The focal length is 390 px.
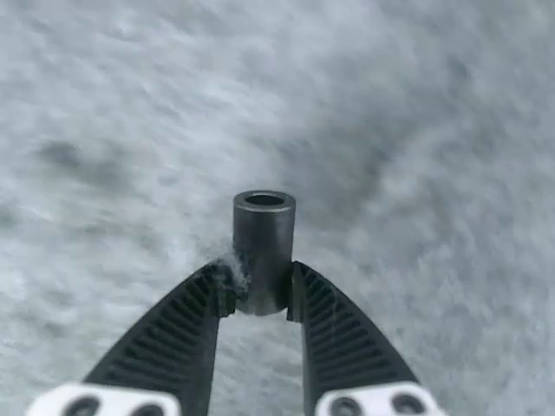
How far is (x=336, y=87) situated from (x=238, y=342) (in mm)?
110

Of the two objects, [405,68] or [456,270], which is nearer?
[405,68]

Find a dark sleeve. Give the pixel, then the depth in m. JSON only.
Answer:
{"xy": [264, 235], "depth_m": 0.110}

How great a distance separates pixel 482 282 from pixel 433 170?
5.2 cm

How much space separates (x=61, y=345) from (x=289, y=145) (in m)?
0.127

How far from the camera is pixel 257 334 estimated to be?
165mm

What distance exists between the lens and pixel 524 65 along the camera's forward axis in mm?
138

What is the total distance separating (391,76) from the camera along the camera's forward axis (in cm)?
13.9

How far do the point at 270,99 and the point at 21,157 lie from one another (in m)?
0.095

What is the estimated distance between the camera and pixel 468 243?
15.5 centimetres

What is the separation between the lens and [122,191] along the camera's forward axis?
5.87 inches

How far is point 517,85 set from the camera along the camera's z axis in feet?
0.458

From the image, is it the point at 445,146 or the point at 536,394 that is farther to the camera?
the point at 536,394

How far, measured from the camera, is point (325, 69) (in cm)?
13.8

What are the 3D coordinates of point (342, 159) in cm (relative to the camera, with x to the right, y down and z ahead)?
(2.1, -1.9, 14.7)

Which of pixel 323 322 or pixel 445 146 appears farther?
pixel 445 146

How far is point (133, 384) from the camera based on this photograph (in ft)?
0.261

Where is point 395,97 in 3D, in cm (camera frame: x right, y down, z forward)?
(3.9, -4.0, 14.1)
